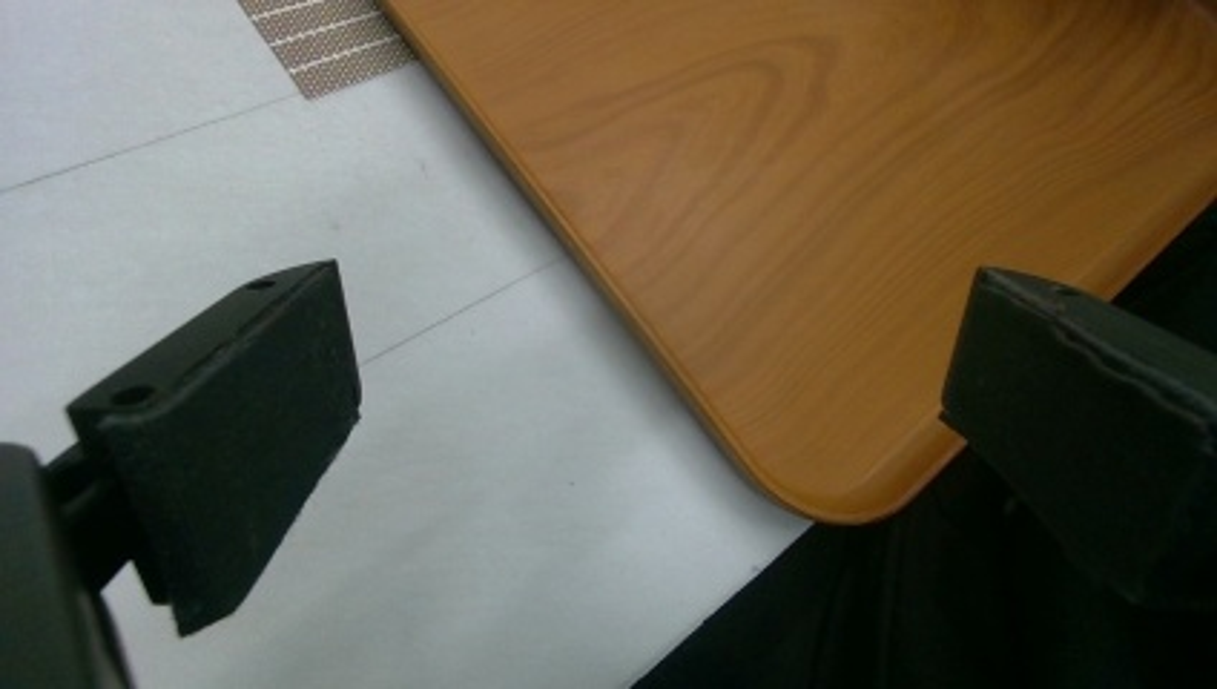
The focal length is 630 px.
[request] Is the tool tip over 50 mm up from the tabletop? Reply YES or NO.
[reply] YES
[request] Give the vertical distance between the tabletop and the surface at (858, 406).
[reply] 0 mm
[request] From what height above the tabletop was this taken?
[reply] 165 mm
